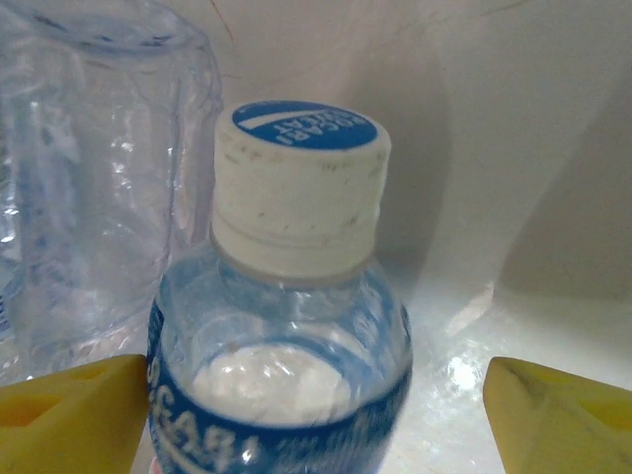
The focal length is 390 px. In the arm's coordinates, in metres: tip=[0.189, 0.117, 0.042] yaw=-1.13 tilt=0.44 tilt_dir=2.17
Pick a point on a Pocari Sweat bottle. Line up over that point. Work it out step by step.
Pocari Sweat bottle: at (279, 370)
Where the gripper would land: (360, 304)
Error right in the picture ≈ -0.001 m
Error up in the picture ≈ 0.018 m (measured parallel to the ground, though from here the point appears below the landing spot)
Picture right, in the arm's axes = (cos(yaw), sin(yaw)) = (cos(-1.13), sin(-1.13)) = (0.427, -0.904)
Picture up, in the arm's axes = (-sin(yaw), cos(yaw)) = (0.904, 0.427)
Move = error right × picture right + error up × picture up = -0.001 × (0.427, -0.904) + 0.018 × (0.904, 0.427) = (0.016, 0.009) m
Target = tip + move = (0.189, 0.117) + (0.016, 0.009) = (0.205, 0.126) m
Distance to move = √(0.016² + 0.009²) = 0.018 m
Lined up before moving (within 0.02 m)? 0.018 < 0.02, so yes
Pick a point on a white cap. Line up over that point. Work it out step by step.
White cap: at (301, 165)
Where the gripper would land: (360, 304)
Error right in the picture ≈ -0.003 m
Error up in the picture ≈ 0.053 m
Picture right, in the arm's axes = (cos(yaw), sin(yaw)) = (cos(-1.13), sin(-1.13)) = (0.427, -0.904)
Picture up, in the arm's axes = (-sin(yaw), cos(yaw)) = (0.904, 0.427)
Move = error right × picture right + error up × picture up = -0.003 × (0.427, -0.904) + 0.053 × (0.904, 0.427) = (0.047, 0.025) m
Target = tip + move = (0.189, 0.117) + (0.047, 0.025) = (0.236, 0.142) m
Distance to move = √(0.047² + 0.025²) = 0.053 m
Lined up before moving (within 0.02 m)? 0.053 ≥ 0.02, so no
